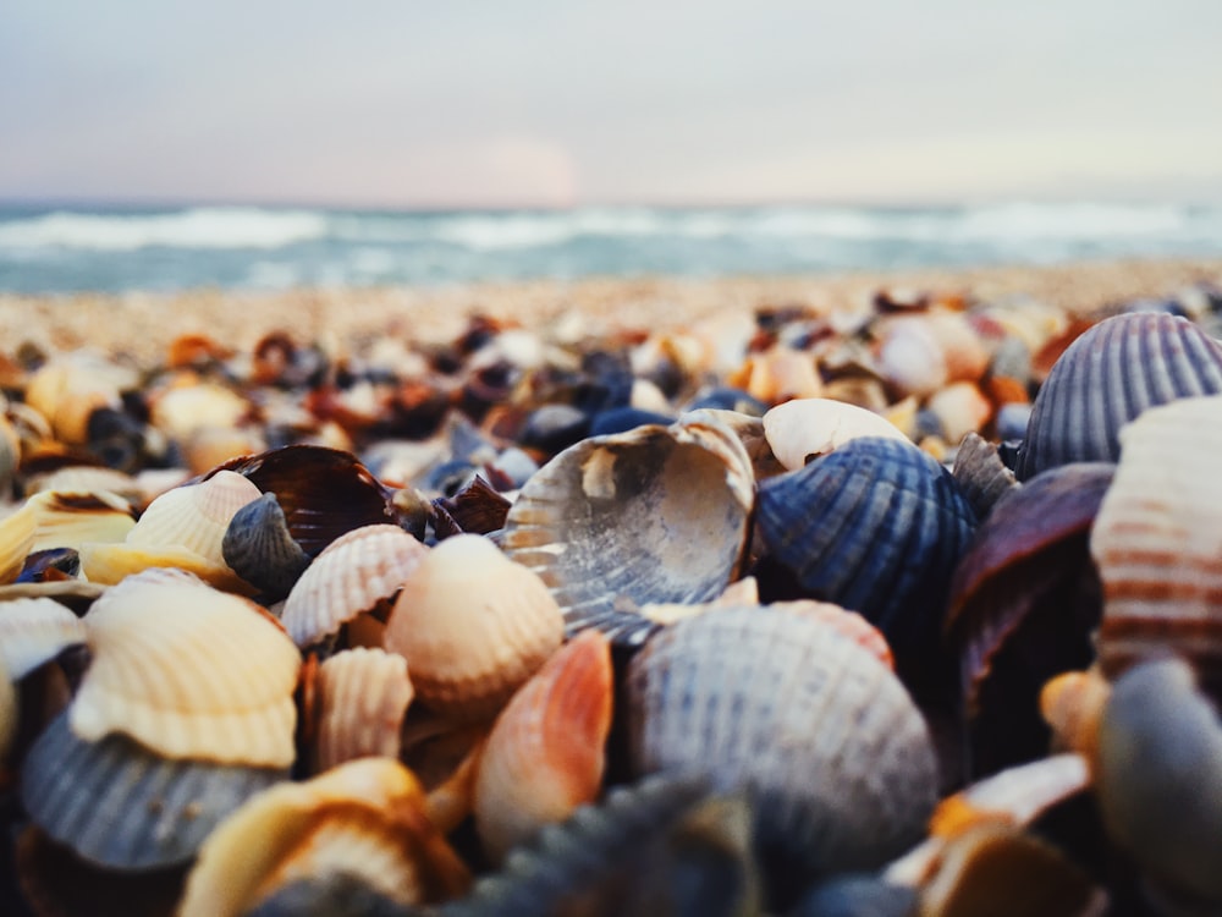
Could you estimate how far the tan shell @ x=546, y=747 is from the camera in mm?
approx. 93 millimetres
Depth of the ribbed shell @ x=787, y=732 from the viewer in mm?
approx. 92 millimetres
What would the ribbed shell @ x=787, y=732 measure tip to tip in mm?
approx. 27 millimetres
